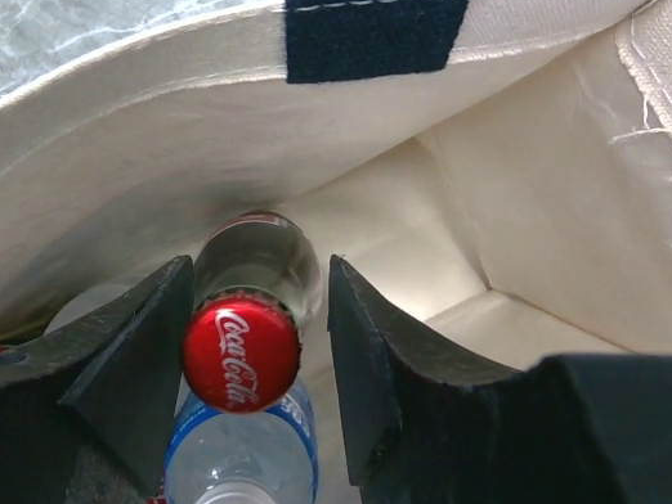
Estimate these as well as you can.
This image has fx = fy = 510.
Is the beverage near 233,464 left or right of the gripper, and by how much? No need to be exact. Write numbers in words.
left: one centimetre

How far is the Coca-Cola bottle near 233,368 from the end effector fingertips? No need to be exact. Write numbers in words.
four centimetres

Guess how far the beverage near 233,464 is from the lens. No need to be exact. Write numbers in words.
eighteen centimetres

